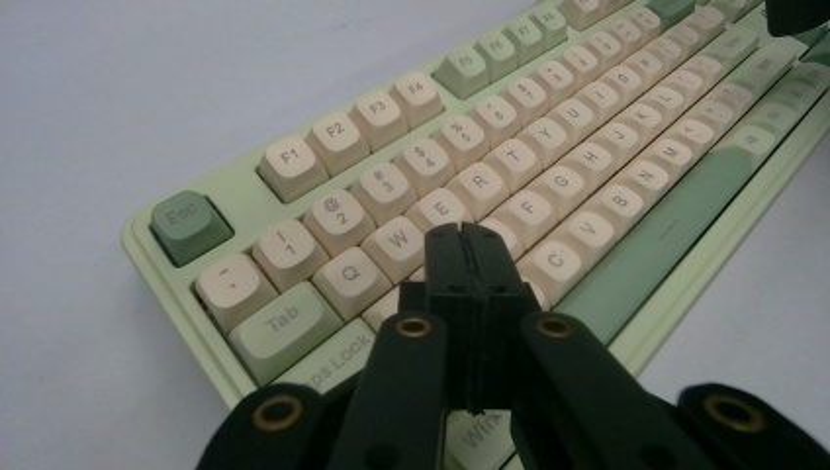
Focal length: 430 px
- Is the spacebar @ (611, 290) or the keyboard @ (605, 132) the nearer one?
- the spacebar
- How wide must the gripper open to fit around the green Esc key @ (188, 226)?
- 0.7 in
- In three-dimensional space, how far apart are the spacebar @ (611, 290) and the green Esc key @ (188, 226)?
- 5.2 in
